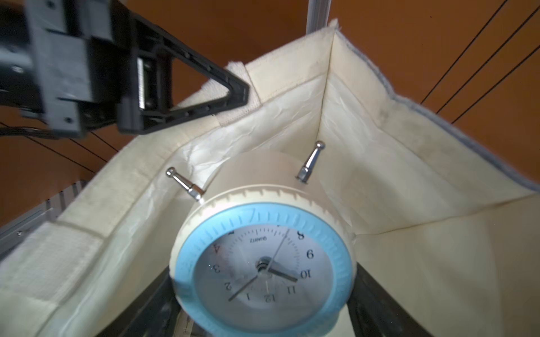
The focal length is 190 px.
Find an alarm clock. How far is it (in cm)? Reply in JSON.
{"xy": [237, 296], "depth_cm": 8.6}
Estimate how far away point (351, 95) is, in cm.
14.9
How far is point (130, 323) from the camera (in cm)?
6.1
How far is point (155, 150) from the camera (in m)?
0.147
